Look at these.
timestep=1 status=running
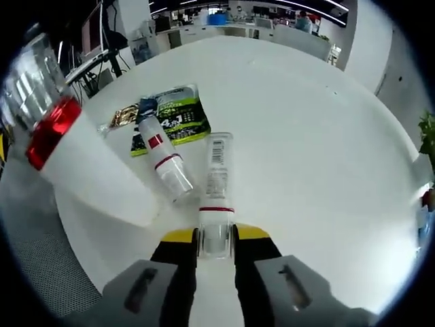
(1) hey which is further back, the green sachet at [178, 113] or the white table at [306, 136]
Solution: The green sachet
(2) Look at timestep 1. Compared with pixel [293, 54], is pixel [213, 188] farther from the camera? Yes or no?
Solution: No
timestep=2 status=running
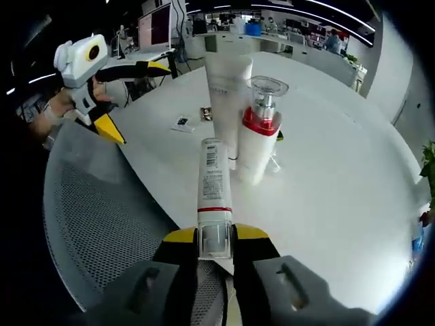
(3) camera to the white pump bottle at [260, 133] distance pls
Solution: 0.137 meters
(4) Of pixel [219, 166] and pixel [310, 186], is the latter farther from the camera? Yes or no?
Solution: Yes
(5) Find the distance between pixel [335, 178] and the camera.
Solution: 0.220 meters
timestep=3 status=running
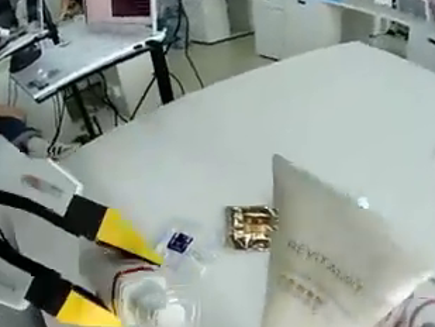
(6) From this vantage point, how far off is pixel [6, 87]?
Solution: 1.369 meters
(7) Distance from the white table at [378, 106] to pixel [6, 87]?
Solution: 1.754 meters
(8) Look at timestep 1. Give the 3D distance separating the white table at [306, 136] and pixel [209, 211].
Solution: 0.169 meters
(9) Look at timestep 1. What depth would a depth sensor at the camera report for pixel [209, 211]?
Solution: 0.108 meters
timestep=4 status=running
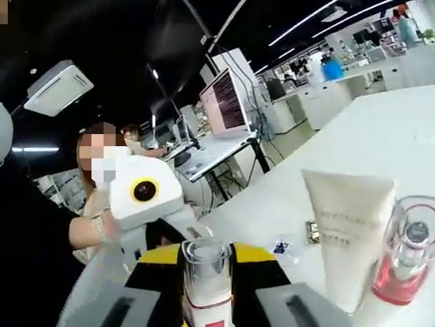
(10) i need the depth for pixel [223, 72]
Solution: 0.571 meters
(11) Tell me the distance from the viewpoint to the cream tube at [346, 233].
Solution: 0.080 meters
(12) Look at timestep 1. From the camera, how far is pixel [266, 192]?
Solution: 0.138 meters
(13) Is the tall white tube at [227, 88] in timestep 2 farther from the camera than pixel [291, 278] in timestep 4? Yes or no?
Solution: No
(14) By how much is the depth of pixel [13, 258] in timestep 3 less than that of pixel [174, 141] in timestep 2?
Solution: 0.170 meters
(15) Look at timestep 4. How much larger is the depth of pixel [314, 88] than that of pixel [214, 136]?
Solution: 1.445 meters
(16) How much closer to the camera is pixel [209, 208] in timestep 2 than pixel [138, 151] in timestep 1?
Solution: 0.064 meters
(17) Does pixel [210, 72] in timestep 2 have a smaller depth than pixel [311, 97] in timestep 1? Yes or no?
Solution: Yes
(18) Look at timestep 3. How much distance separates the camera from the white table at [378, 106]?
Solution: 0.532 meters
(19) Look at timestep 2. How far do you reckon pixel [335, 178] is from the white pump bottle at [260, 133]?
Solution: 0.231 meters
